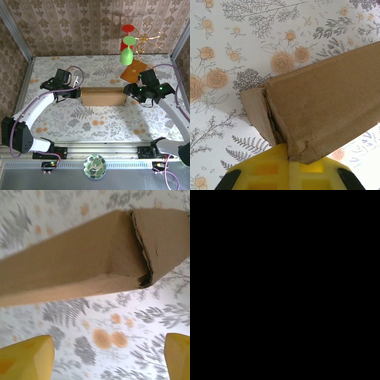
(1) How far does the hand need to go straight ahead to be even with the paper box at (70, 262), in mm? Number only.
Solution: 48
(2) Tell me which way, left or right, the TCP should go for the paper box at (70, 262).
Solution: left
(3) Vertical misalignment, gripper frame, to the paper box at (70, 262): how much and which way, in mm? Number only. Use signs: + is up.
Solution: 22
